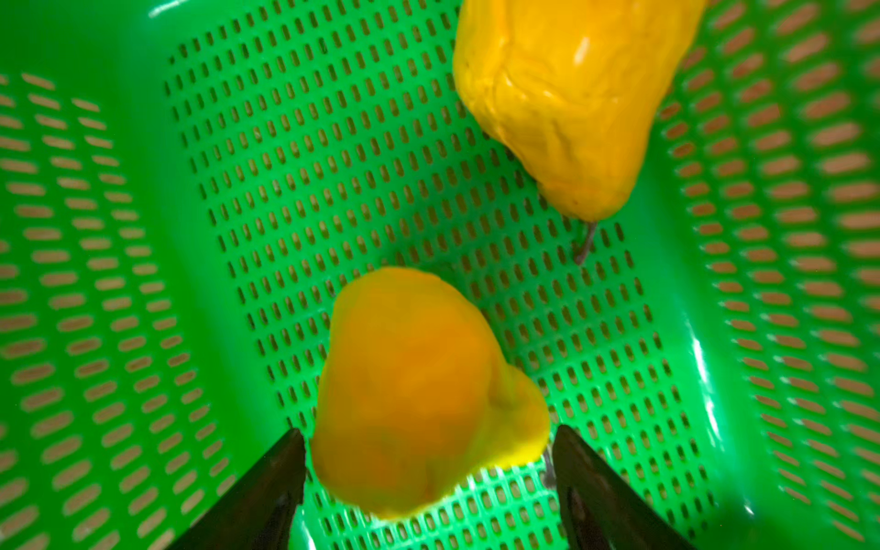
[request] Operator question: how far should I jog the arm left/right and up/down to center on the orange-yellow pear at (566, 104)?
[reply] Right 3.6 centimetres, then up 8.8 centimetres
